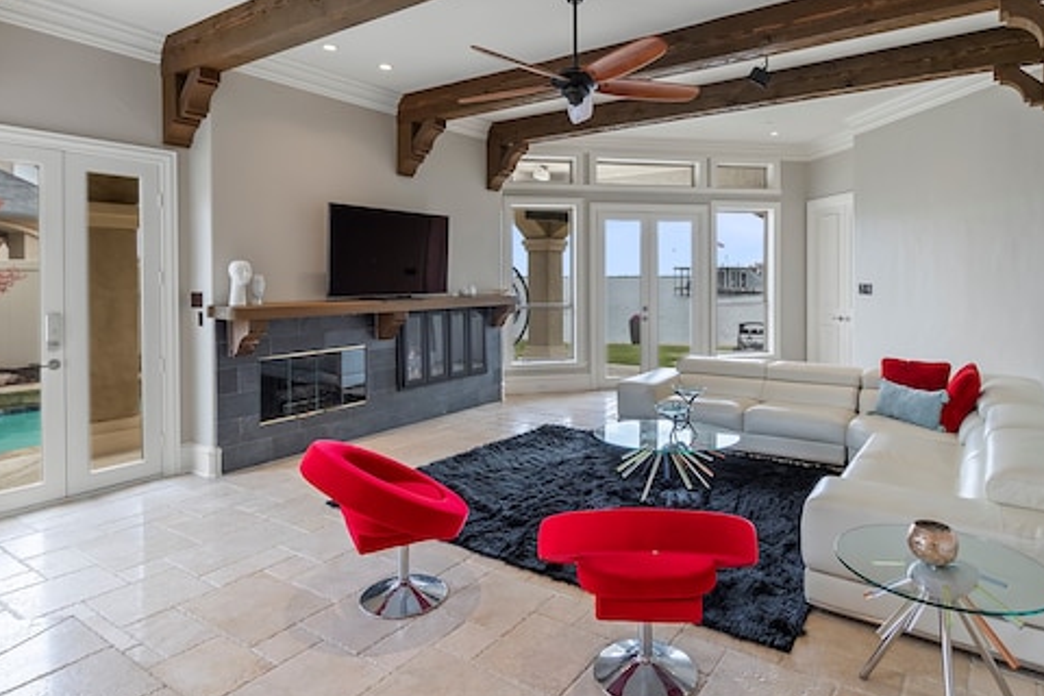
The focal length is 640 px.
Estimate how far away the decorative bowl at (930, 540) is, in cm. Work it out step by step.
Opposite edges: (907, 543), (958, 543)
Physical size ≈ 15.1 cm
Size in the image = 958 - 907 = 51 px
Distance from the camera = focal length · physical size / size in the image = 640 · 15.1 / 51 = 189.5 cm
